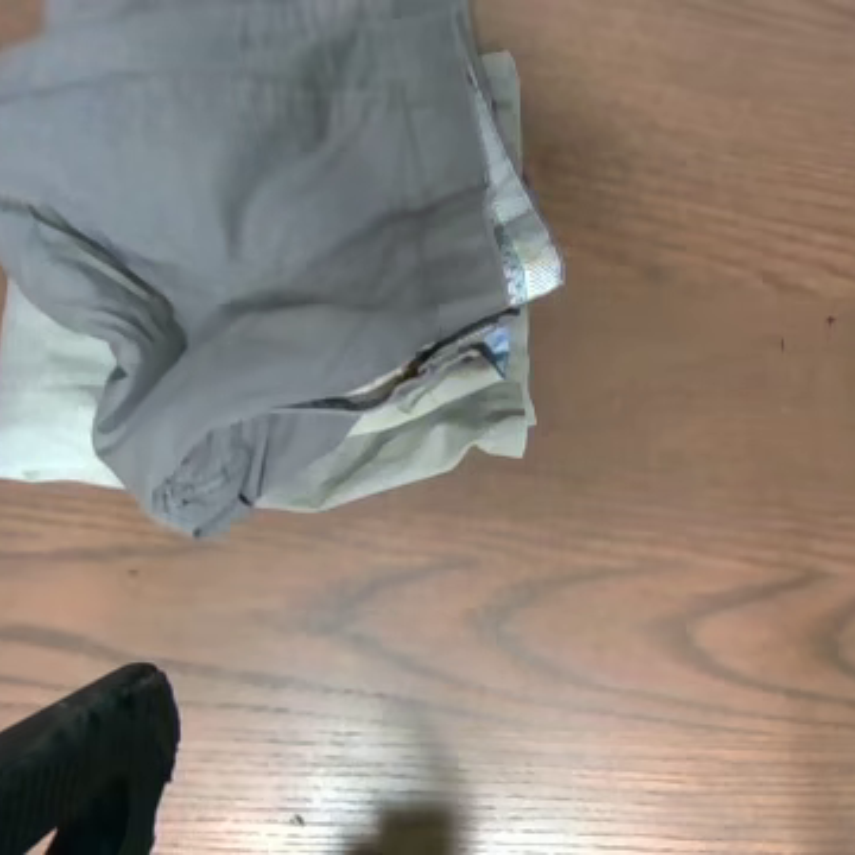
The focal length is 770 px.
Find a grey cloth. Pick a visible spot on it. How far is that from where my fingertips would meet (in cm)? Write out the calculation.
Where the fingertips would meet: at (531, 701), depth ~ 9.5 cm
Grey cloth: at (214, 169), depth ~ 39.7 cm
Forward = object depth - fingertip depth = 39.7 - 9.5 = 30.2 cm
Right of the fingertips ~ -16.7 cm
Down from the fingertips ~ -16.8 cm
Distance = sqrt(forward**2 + right**2 + down**2) = sqrt(30.2**2 + (-16.7)**2 + (-16.8)**2) = 38.4 cm
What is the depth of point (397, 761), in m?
0.431
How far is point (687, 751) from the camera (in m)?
0.452
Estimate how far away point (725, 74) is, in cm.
52.3
